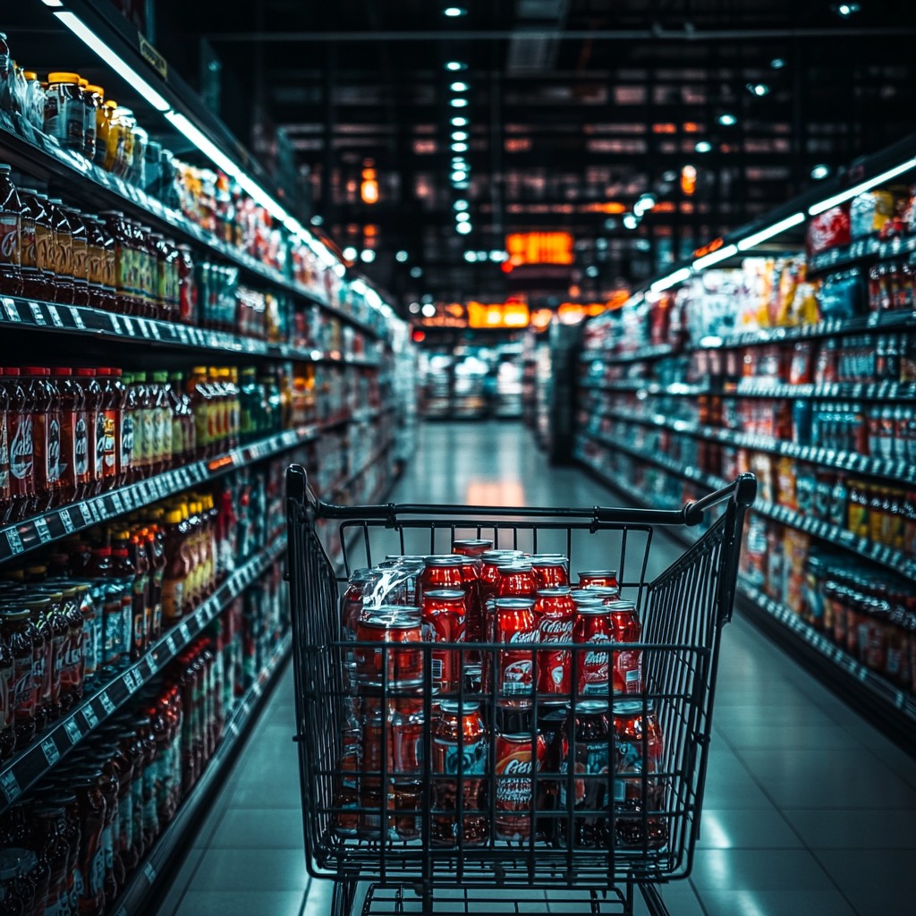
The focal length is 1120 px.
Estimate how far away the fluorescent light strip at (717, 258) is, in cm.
716.4
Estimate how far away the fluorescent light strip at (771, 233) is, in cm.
574.6
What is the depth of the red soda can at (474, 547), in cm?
225.6
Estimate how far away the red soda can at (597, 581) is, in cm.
214.5
